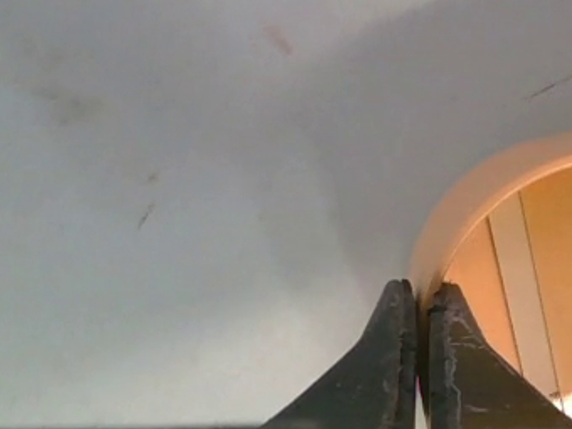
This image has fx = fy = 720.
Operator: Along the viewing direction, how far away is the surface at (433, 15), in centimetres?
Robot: 17.8 cm.
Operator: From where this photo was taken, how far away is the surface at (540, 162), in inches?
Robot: 5.5 in.
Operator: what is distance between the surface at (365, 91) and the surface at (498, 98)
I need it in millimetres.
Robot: 34 mm.
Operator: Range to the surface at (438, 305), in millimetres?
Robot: 125 mm.
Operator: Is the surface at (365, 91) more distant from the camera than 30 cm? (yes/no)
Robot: No.
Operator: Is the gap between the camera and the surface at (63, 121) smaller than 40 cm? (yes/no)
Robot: Yes.
